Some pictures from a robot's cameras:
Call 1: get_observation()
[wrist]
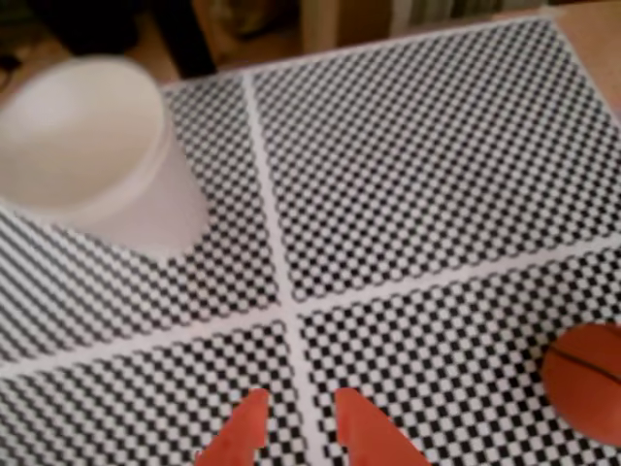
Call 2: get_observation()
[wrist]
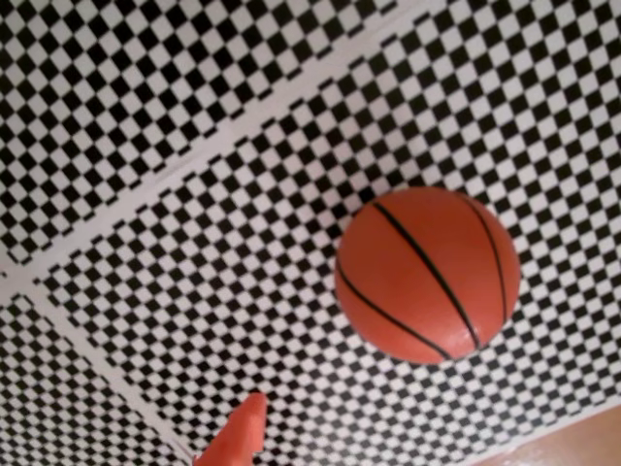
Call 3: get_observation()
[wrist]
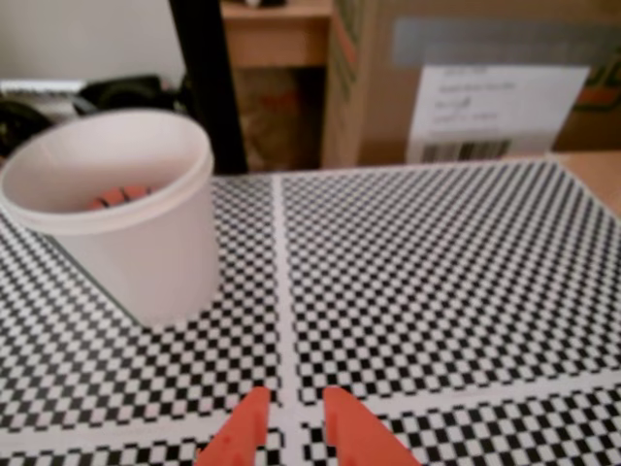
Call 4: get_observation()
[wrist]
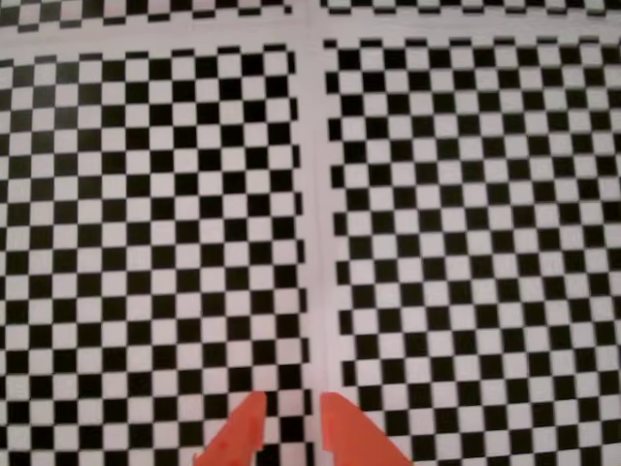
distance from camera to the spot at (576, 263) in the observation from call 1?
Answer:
9.5 inches.
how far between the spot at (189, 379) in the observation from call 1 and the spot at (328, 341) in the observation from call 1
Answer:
3.8 inches.
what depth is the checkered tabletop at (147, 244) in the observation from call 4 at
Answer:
3.6 inches.
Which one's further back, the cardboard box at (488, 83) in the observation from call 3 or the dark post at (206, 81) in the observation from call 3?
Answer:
The cardboard box.
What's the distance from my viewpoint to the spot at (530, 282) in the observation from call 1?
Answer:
9.4 inches.
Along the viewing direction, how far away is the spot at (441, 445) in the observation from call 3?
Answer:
6.2 inches.
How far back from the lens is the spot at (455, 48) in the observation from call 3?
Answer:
15.7 inches.
